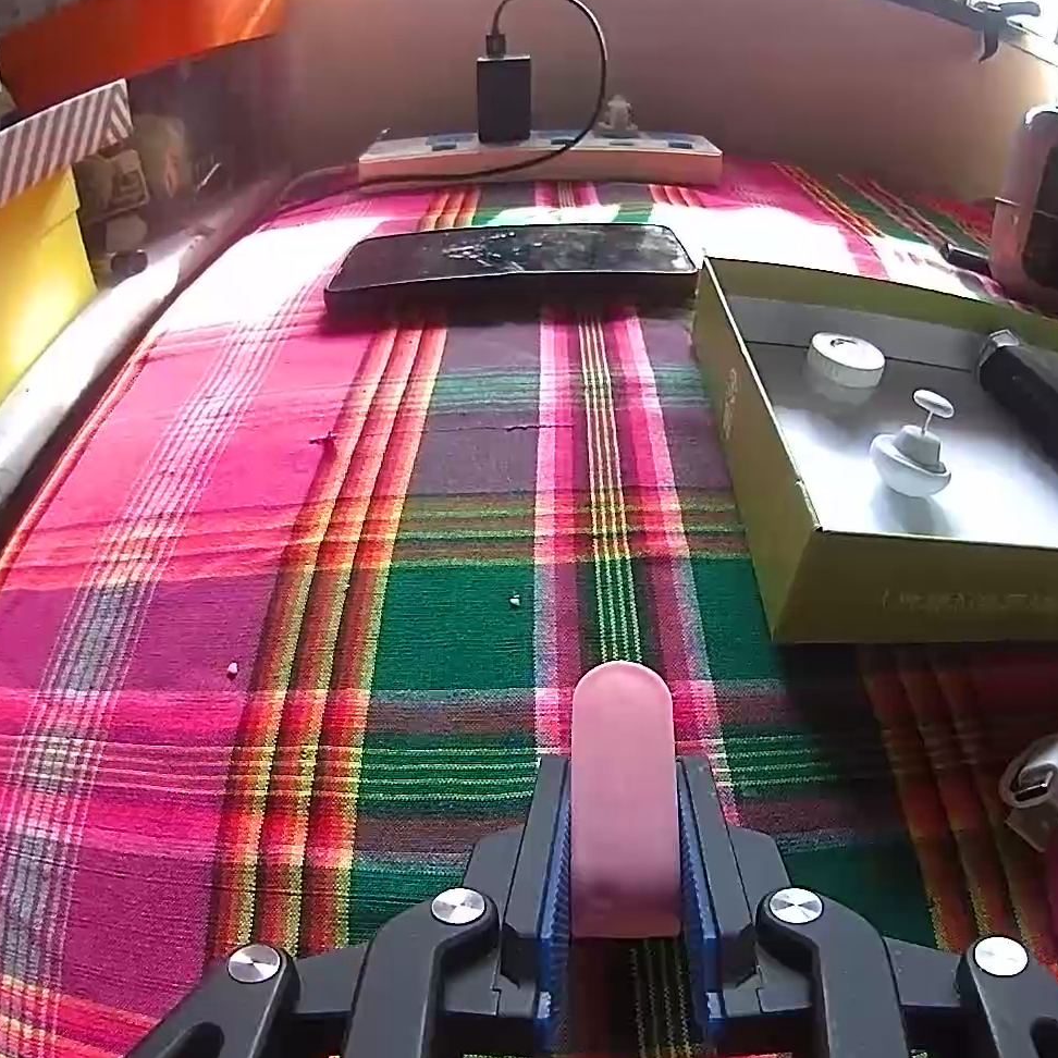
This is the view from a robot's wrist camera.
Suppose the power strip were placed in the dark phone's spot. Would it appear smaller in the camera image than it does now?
no
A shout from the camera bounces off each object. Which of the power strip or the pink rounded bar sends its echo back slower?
the power strip
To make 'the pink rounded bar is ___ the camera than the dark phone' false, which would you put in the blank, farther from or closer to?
farther from
